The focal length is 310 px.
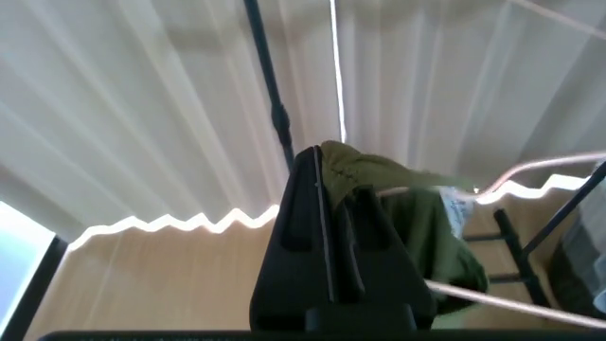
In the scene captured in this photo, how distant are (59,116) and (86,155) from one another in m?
0.171

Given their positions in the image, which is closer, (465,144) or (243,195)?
(465,144)

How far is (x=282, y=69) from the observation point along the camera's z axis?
79.3 cm

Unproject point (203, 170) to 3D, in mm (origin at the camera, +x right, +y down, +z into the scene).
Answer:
(-343, 2, 1106)

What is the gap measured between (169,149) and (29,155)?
1.579 feet

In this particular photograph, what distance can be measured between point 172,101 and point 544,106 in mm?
1068

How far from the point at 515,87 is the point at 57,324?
1844 mm

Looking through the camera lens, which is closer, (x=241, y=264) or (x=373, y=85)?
(x=373, y=85)

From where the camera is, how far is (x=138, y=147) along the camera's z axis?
1008 millimetres

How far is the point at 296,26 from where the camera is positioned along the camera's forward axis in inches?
27.91

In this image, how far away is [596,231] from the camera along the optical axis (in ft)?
2.745

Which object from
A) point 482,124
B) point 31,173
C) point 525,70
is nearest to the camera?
point 525,70

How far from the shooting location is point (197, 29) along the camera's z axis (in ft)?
2.339

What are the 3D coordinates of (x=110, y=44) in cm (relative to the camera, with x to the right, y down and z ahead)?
(-45.3, -30.4, 73.9)

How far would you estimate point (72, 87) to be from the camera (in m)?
0.832

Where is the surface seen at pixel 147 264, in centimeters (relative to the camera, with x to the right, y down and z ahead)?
(-66.3, 41.2, 134.4)

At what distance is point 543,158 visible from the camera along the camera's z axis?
3.446 feet

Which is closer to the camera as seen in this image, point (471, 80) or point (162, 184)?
point (471, 80)

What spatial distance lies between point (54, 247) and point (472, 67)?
68.91 inches

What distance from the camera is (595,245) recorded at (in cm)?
84.1

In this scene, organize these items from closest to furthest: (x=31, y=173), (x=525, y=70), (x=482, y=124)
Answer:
1. (x=525, y=70)
2. (x=482, y=124)
3. (x=31, y=173)

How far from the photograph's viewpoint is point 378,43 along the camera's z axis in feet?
2.421

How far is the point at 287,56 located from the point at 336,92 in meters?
0.170
